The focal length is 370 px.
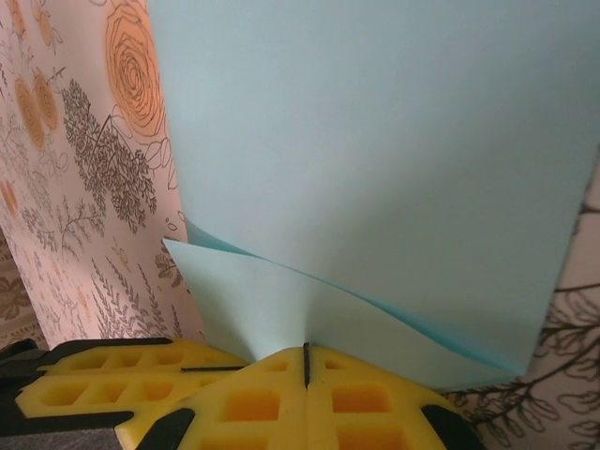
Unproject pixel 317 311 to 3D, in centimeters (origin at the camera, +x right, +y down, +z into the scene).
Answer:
(0.3, 2.0, 8.6)

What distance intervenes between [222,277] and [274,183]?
0.040 meters

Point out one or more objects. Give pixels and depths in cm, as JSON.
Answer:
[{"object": "sheet", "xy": [375, 141], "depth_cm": 6.3}]

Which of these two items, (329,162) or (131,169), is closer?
(329,162)

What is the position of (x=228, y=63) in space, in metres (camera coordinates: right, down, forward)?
(-0.017, -0.036, 0.082)

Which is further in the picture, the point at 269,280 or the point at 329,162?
the point at 269,280

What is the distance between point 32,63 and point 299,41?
0.181 m

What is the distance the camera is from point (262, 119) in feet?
0.263

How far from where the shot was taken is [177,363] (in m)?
0.125

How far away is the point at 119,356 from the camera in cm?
12.1

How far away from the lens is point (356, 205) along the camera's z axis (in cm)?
7.0

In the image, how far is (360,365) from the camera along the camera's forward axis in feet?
0.257

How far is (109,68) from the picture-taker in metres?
0.124

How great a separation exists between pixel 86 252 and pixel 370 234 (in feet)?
0.676

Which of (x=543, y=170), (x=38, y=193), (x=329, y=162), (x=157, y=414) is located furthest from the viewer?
(x=38, y=193)

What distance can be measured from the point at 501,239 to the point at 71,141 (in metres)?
0.190

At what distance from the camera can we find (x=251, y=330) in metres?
0.108

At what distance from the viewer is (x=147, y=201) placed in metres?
0.135
